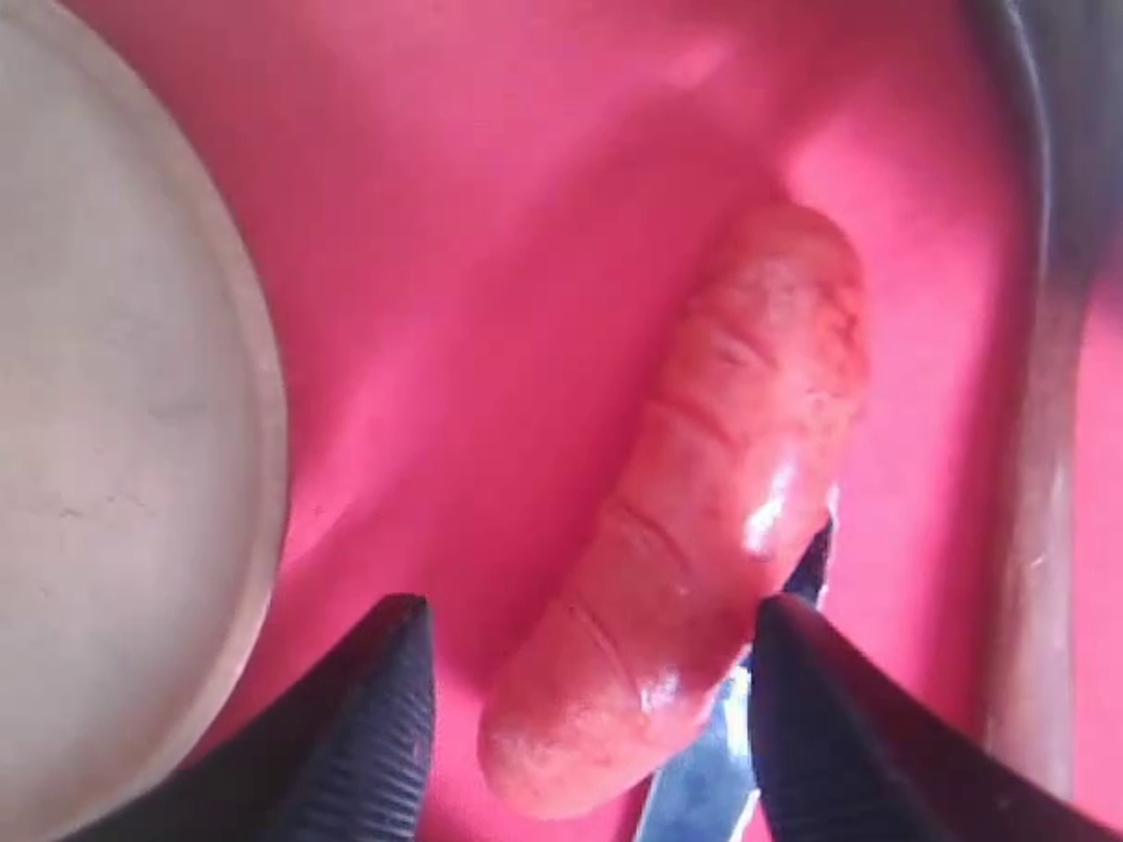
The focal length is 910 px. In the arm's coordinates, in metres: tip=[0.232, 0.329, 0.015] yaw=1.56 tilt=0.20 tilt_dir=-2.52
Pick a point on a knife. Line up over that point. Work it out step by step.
Knife: at (691, 826)
Where the gripper would land: (602, 651)
Error right in the picture ≈ 0.013 m
Error up in the picture ≈ -0.040 m
Picture right, in the arm's axes = (cos(yaw), sin(yaw)) = (cos(1.56), sin(1.56)) = (0.011, 1.000)
Picture up, in the arm's axes = (-sin(yaw), cos(yaw)) = (-1.000, 0.011)
Move = error right * picture right + error up * picture up = 0.013 * (0.011, 1.000) + (-0.040) * (-1.000, 0.011) = (0.040, 0.013) m
Target = tip + move = (0.232, 0.329) + (0.040, 0.013) = (0.272, 0.342) m
Distance to move = sqrt(0.040^2 + 0.013^2) = 0.042 m
Already lined up (within 0.02 m)? 0.042 >= 0.02, so no
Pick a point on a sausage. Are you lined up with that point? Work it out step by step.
Sausage: at (705, 519)
Where the gripper would land: (602, 651)
Error right in the picture ≈ 0.014 m
Error up in the picture ≈ 0.019 m
Picture right, in the arm's axes = (cos(yaw), sin(yaw)) = (cos(1.56), sin(1.56)) = (0.011, 1.000)
Picture up, in the arm's axes = (-sin(yaw), cos(yaw)) = (-1.000, 0.011)
Move = error right * picture right + error up * picture up = 0.014 * (0.011, 1.000) + 0.019 * (-1.000, 0.011) = (-0.019, 0.014) m
Target = tip + move = (0.232, 0.329) + (-0.019, 0.014) = (0.213, 0.343) m
Distance to move = sqrt((-0.019)^2 + 0.014^2) = 0.024 m
Lined up (within 0.02 m)? 0.024 >= 0.02, so no
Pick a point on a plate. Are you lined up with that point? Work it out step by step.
Plate: at (111, 463)
Where the gripper would land: (602, 651)
Error right in the picture ≈ -0.078 m
Error up in the picture ≈ 0.018 m
Picture right, in the arm's axes = (cos(yaw), sin(yaw)) = (cos(1.56), sin(1.56)) = (0.011, 1.000)
Picture up, in the arm's axes = (-sin(yaw), cos(yaw)) = (-1.000, 0.011)
Move = error right * picture right + error up * picture up = -0.078 * (0.011, 1.000) + 0.018 * (-1.000, 0.011) = (-0.019, -0.078) m
Target = tip + move = (0.232, 0.329) + (-0.019, -0.078) = (0.213, 0.251) m
Distance to move = sqrt((-0.019)^2 + (-0.078)^2) = 0.080 m
Lined up (within 0.02 m)? 0.080 >= 0.02, so no
